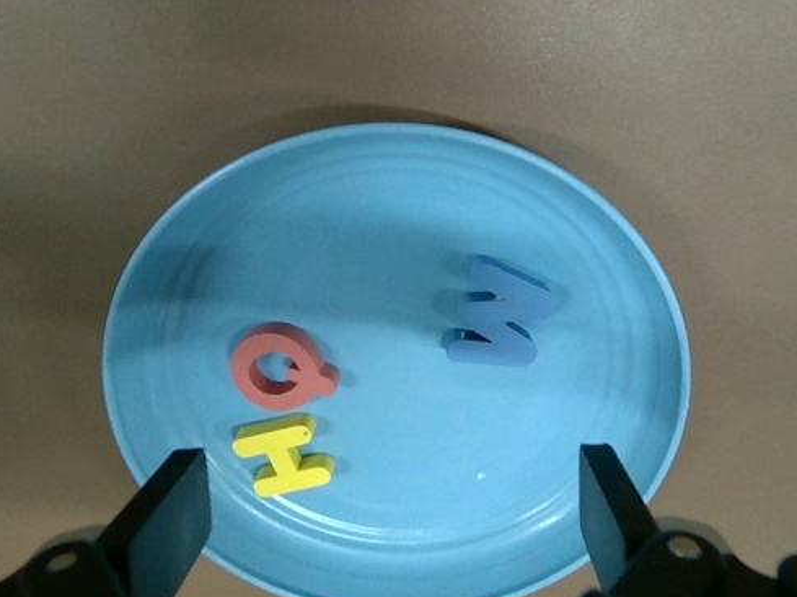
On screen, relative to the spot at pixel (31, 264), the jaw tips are lower.
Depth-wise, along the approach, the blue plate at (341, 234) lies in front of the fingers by 0.057 meters.
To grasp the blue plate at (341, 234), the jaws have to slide left.
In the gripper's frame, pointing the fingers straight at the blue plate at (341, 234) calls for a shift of 0.021 meters left and 0.050 meters up.
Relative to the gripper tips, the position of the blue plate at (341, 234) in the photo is higher.
